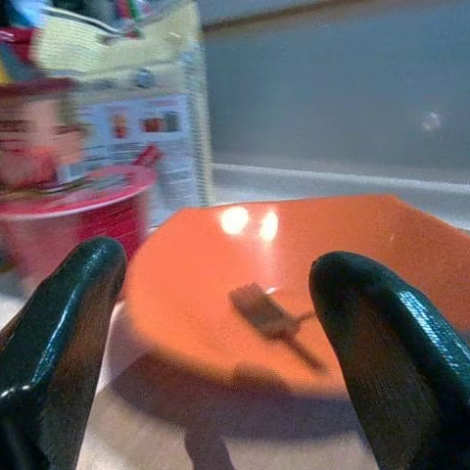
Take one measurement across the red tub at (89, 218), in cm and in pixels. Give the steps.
Real size ≈ 10.4 cm
Edge pixels: (6, 248), (147, 198)
Apparent size = sqrt((147 - 6)^2 + (248 - 198)^2) = 150 px
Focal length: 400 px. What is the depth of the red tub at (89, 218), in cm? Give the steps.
Distance from the camera = focal length * real size / apparent size = 400 * 10.4 / 150 = 27.7 cm
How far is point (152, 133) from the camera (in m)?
0.38
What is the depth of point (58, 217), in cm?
25.4
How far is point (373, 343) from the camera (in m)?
0.07
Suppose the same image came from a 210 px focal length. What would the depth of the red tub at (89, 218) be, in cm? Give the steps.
Distance from the camera = focal length * real size / apparent size = 210 * 10.4 / 150 = 14.6 cm
